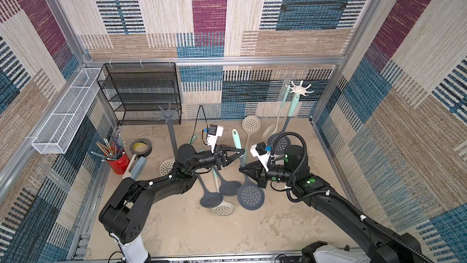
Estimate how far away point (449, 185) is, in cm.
56.8
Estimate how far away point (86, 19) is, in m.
0.81
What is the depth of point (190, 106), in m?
1.19
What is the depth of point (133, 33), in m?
0.86
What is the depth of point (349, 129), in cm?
96.0
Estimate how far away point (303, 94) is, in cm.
75.5
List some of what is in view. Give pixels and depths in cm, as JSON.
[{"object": "black tape roll", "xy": [149, 146], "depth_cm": 108.8}, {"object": "white wire mesh basket", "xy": [56, 134], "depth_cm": 72.0}, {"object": "red pencil cup", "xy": [118, 161], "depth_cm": 93.2}, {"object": "black wire mesh shelf", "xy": [137, 92], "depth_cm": 110.2}, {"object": "white skimmer", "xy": [251, 124], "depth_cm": 117.5}]
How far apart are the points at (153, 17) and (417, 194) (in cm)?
110.5
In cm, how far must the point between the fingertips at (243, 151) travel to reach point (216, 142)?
10.1
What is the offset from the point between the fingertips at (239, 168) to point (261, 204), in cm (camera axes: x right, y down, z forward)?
8.4, 13.3, 1.3
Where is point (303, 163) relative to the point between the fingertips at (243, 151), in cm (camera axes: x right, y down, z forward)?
15.8, 3.0, -11.3
